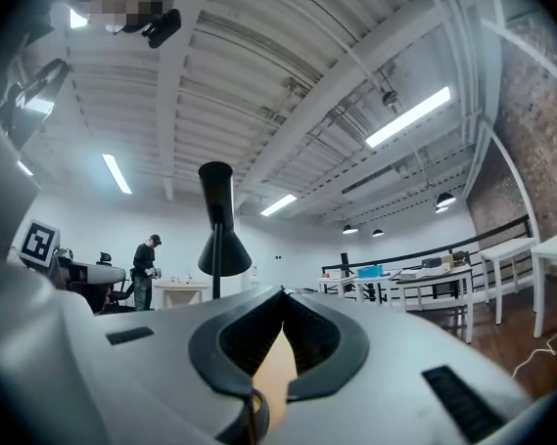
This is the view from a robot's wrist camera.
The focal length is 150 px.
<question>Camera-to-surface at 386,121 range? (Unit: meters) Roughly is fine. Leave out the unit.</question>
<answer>1.7</answer>
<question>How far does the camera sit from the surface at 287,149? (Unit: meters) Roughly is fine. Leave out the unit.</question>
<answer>1.9</answer>
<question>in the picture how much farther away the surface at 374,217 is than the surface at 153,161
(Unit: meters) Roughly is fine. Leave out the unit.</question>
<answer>2.7</answer>
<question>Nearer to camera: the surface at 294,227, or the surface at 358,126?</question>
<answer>surface at 358,126</answer>
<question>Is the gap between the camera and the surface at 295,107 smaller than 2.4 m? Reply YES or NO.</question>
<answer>YES</answer>
